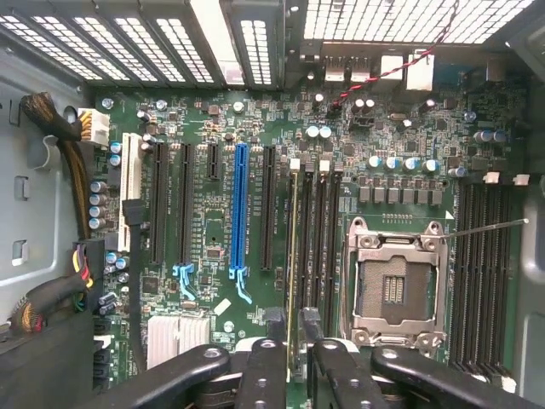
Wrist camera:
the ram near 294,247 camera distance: 9.7 inches.
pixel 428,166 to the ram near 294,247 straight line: 4.4 inches.
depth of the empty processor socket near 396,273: 9.7 inches.
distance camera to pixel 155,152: 9.6 inches.
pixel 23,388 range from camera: 6.7 inches.
